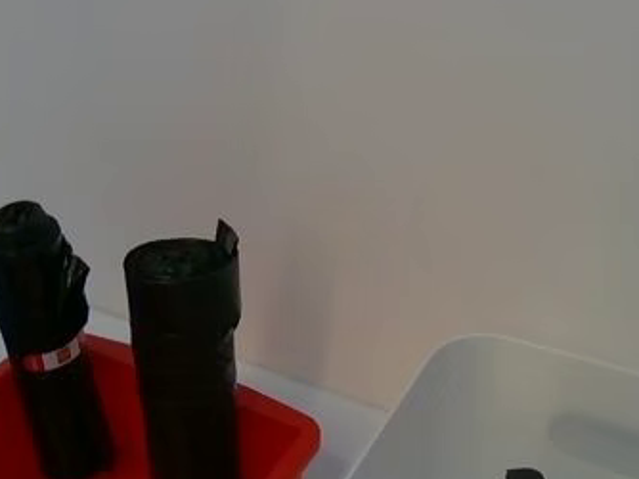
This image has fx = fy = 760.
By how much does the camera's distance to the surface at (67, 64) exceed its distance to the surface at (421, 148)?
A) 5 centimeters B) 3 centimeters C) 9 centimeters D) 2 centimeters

C)

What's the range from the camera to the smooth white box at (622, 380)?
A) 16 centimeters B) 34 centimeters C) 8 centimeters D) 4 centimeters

B)

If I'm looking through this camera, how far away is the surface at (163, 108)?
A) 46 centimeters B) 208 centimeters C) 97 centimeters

A)

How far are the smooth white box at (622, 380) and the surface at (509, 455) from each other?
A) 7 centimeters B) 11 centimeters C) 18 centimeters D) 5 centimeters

A)

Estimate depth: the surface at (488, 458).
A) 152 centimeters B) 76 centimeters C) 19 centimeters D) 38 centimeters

D)

